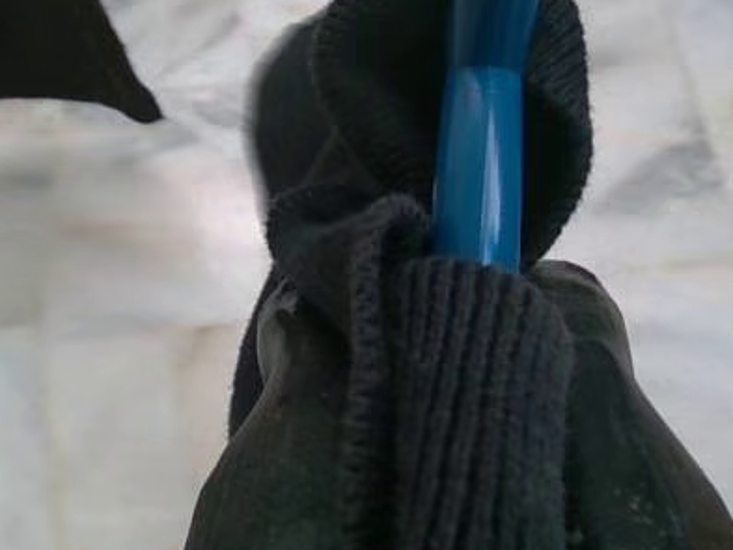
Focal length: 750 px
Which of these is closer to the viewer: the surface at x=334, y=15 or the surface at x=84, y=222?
the surface at x=334, y=15
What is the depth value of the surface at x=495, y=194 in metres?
approx. 0.075 meters
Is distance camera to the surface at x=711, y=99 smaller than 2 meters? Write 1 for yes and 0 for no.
1
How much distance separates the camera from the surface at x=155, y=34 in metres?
approx. 1.042 meters
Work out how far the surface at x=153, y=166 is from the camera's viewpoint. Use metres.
approx. 0.946 meters
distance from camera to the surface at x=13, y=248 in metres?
approx. 0.896 meters
